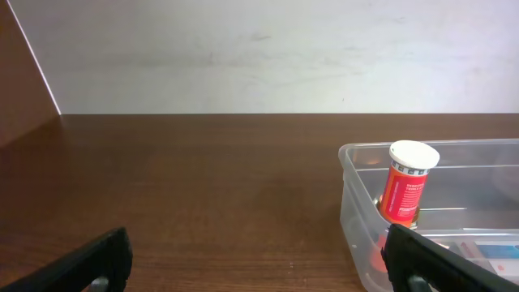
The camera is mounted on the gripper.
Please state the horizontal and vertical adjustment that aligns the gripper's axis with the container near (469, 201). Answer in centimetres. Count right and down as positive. +26.5, +13.6
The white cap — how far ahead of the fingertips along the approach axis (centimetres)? 11.0
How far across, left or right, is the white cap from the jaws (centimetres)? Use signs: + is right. +11.7
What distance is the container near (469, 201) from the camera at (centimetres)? 33.1
